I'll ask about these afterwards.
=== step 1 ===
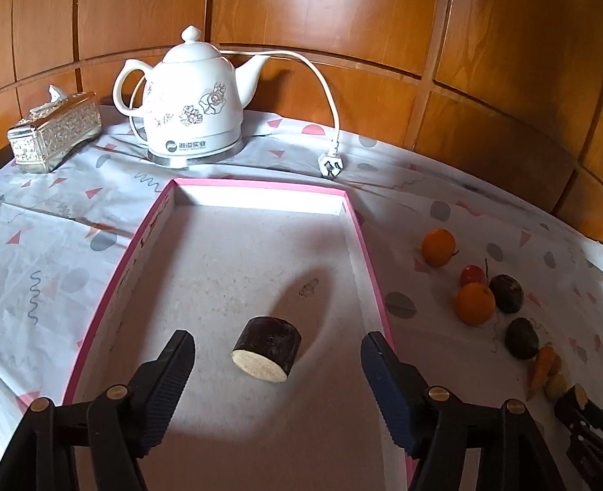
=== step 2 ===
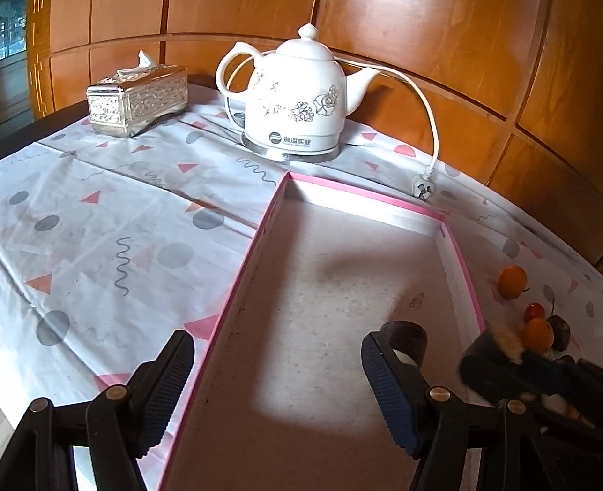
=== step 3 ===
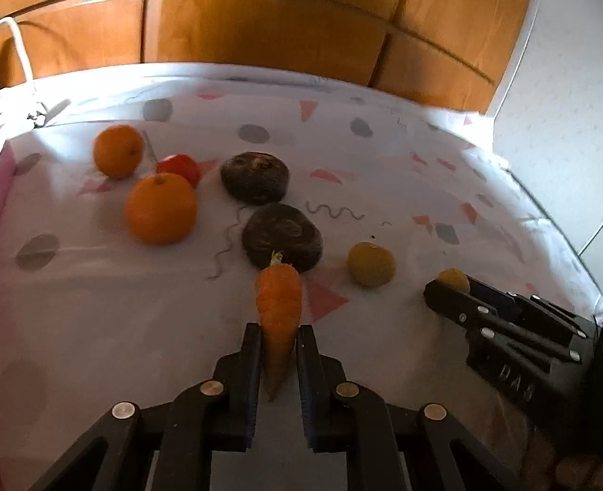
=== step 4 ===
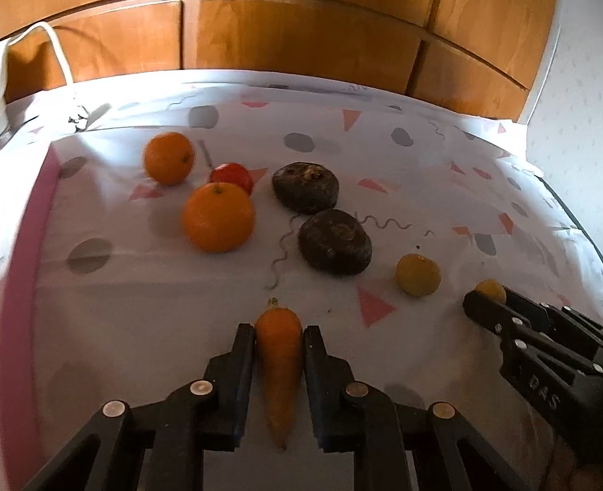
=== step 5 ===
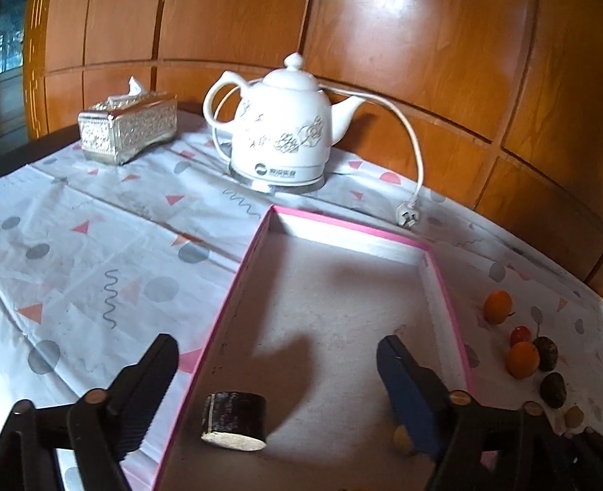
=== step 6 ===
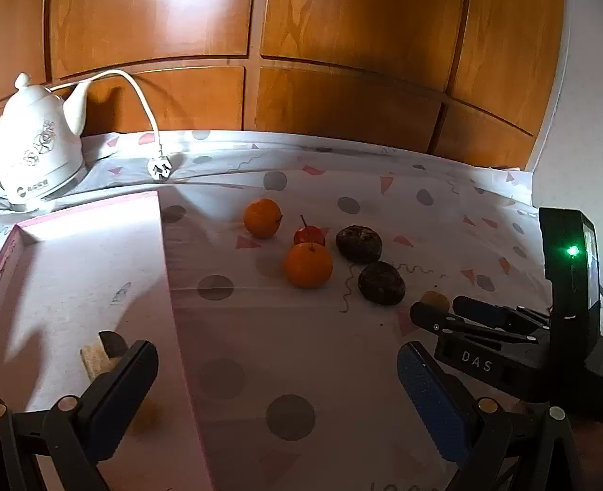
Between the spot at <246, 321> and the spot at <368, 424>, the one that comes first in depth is the spot at <368, 424>.
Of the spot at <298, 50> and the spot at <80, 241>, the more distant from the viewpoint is the spot at <298, 50>.
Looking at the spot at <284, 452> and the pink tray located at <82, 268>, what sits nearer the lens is the spot at <284, 452>.
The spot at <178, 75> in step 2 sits 42.8cm from the camera.
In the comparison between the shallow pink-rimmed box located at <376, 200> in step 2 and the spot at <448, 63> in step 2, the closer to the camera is the shallow pink-rimmed box located at <376, 200> in step 2.
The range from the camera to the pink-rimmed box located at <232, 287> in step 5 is 20.6cm.
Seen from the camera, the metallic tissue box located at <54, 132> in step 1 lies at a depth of 32.2cm.
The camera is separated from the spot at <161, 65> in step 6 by 36.6cm.
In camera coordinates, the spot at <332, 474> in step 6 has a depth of 12.9cm.
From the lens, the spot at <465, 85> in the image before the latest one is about 37.7cm away.
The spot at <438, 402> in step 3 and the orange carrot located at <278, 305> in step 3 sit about 10.1cm from each other.
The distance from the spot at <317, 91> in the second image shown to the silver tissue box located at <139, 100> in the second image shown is 28.8cm.
